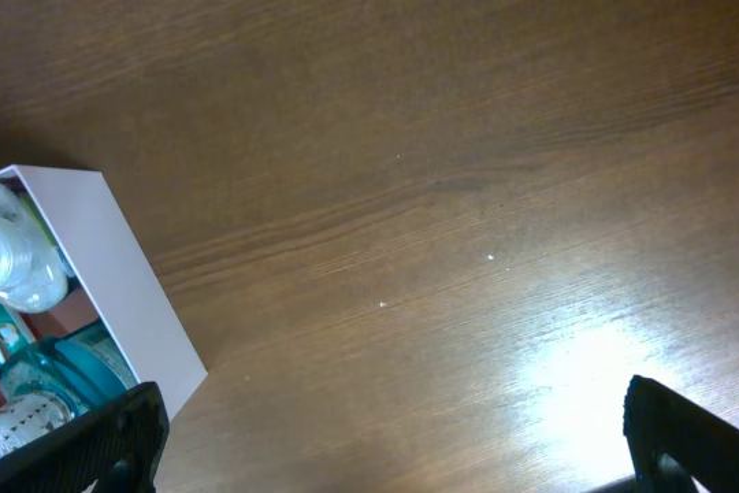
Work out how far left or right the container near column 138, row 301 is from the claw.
Approximately 17.8 cm to the left.
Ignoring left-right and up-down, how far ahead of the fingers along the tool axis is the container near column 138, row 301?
Around 20.4 cm forward.
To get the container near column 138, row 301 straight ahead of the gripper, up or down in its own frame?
It's down.
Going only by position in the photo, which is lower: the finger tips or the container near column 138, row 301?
In the photo, the finger tips appear lower than the container near column 138, row 301.
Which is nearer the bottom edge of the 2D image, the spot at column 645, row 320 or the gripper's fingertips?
The gripper's fingertips are nearer the bottom of the 2D image than the spot at column 645, row 320.
